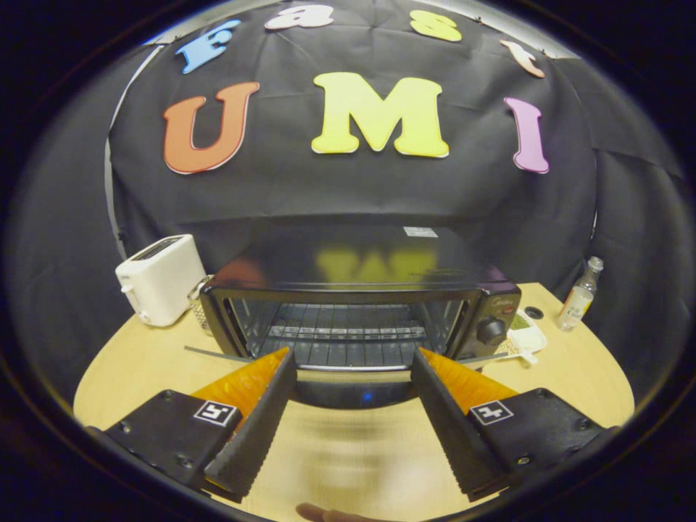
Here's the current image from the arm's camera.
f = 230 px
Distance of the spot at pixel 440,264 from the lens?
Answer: approx. 24.1 cm
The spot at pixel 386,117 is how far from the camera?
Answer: approx. 46.5 cm
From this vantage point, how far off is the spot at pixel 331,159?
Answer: approx. 50.4 cm
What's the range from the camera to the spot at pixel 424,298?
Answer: approx. 19.8 cm
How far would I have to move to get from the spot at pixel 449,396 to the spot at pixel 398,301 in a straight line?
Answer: approx. 12.3 cm
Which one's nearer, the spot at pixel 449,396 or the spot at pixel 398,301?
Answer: the spot at pixel 449,396
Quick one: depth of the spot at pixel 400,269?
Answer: approx. 23.3 cm
